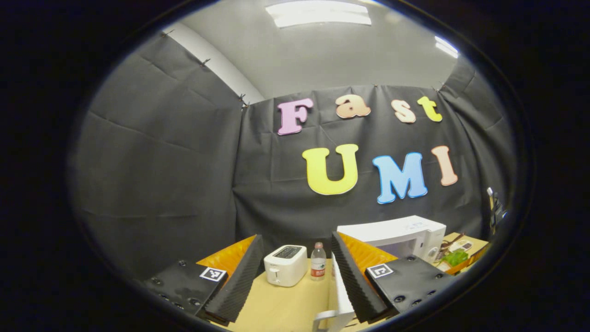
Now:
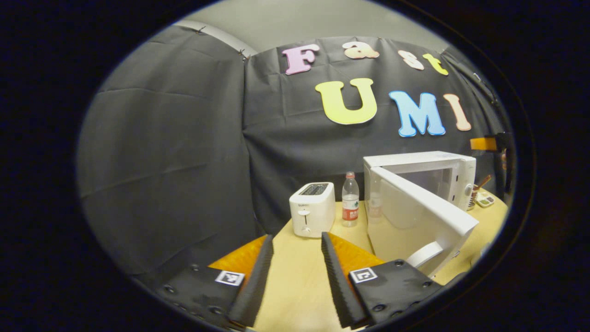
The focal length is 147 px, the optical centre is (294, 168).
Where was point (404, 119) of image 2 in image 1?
[384, 186]
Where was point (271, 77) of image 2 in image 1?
[263, 135]
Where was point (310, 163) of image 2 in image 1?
[289, 226]
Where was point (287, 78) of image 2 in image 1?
[278, 138]
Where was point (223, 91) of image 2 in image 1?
[219, 147]
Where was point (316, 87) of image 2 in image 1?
[303, 154]
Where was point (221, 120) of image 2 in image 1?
[213, 176]
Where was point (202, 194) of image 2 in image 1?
[190, 240]
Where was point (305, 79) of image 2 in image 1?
[294, 142]
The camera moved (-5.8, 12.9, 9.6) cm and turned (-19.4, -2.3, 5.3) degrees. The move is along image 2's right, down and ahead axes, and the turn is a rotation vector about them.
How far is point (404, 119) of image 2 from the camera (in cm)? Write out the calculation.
In image 1: (384, 186)
Lens distortion: too large to triangulate
Estimated depth ≈ 61.1 cm
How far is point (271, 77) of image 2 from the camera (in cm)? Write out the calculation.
In image 1: (263, 135)
Lens distortion: too large to triangulate
Estimated depth ≈ 83.6 cm
